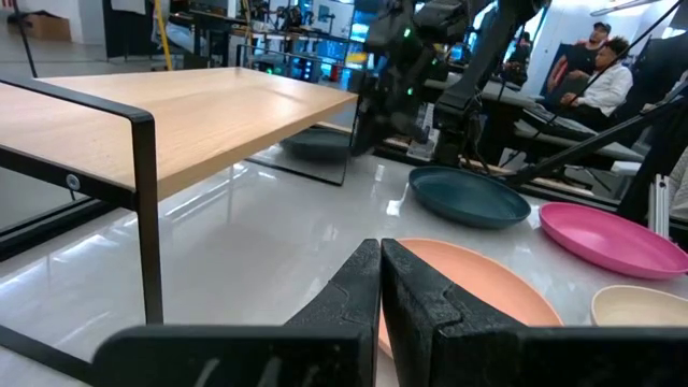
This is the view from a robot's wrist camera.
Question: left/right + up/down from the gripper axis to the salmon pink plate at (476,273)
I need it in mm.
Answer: 135 to the right; 159 down

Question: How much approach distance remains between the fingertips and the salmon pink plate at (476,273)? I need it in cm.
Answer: 24.2

